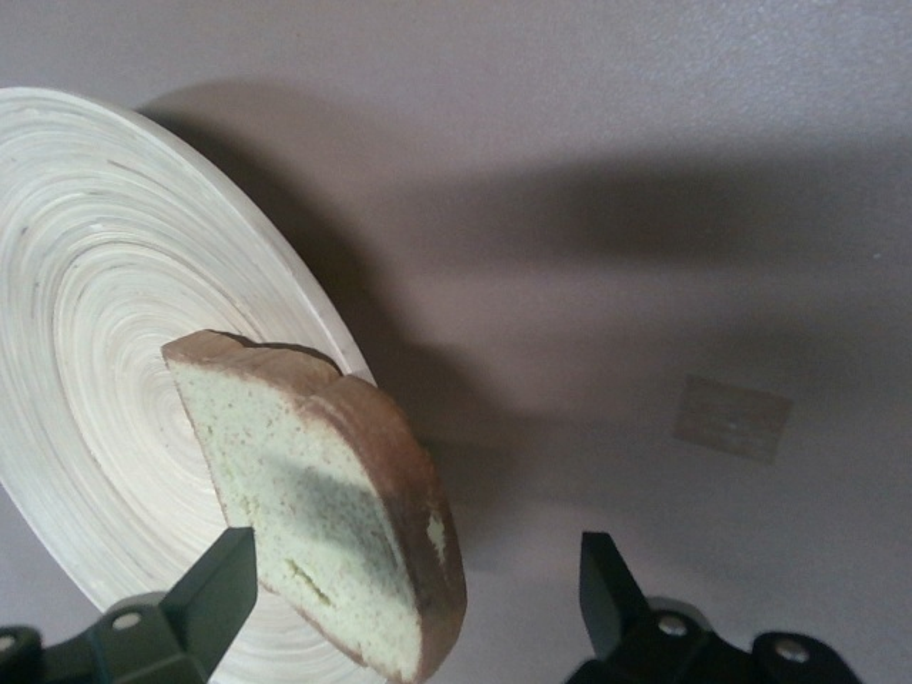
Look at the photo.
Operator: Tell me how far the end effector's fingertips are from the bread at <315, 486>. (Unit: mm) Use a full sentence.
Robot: The bread at <315, 486> is located 38 mm from the end effector's fingertips.
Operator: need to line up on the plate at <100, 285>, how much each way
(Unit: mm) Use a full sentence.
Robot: The lateral and vertical move bringing the gripper in line with the plate at <100, 285> is 155 mm to the left and 76 mm up.
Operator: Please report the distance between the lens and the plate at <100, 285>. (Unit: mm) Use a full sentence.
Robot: Relative to the camera, the plate at <100, 285> sits at a depth of 254 mm.
